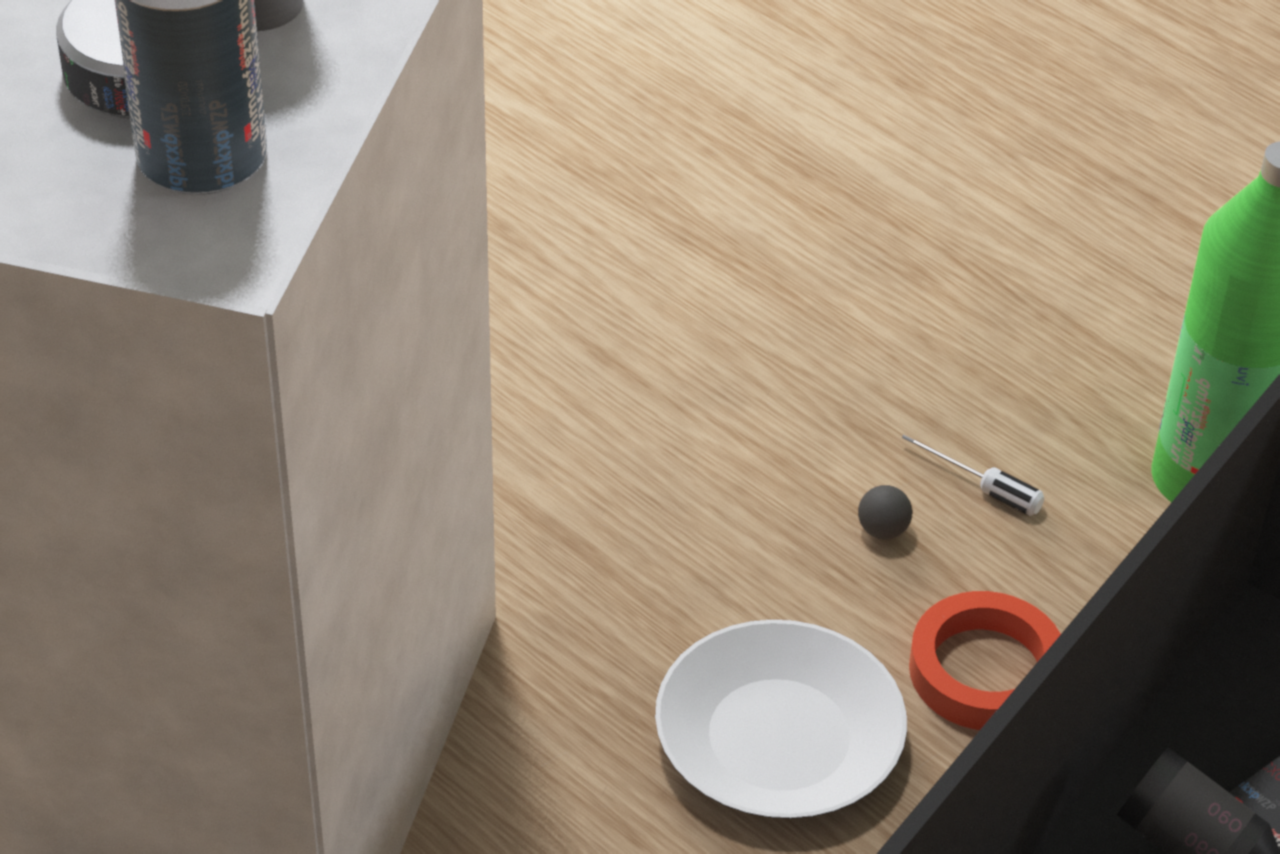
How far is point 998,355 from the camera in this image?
220.5cm

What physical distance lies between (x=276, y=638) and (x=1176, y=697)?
0.721 m

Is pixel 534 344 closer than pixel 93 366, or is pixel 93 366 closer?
pixel 93 366

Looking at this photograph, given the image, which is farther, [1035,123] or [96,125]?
[1035,123]

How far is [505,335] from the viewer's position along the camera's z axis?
2208 mm

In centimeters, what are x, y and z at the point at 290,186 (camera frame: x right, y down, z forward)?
(-17.5, -12.1, 142.1)

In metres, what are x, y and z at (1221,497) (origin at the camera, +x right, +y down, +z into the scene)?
(0.381, 0.046, 1.857)

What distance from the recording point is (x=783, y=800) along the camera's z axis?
6.190 feet

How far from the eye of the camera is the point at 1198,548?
186.8cm

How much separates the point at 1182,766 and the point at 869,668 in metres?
0.249

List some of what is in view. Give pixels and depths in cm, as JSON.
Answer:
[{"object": "ball", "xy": [885, 512], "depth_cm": 203.9}, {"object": "screwdriver", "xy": [999, 485], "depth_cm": 208.2}]

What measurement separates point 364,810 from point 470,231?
1.185ft

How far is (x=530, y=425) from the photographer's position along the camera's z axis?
2140mm

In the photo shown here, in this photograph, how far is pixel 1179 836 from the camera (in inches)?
70.11

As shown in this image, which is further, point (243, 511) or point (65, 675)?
point (65, 675)

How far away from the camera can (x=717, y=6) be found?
2509 millimetres

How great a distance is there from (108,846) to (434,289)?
39.6 cm

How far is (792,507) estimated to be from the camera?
2.087m
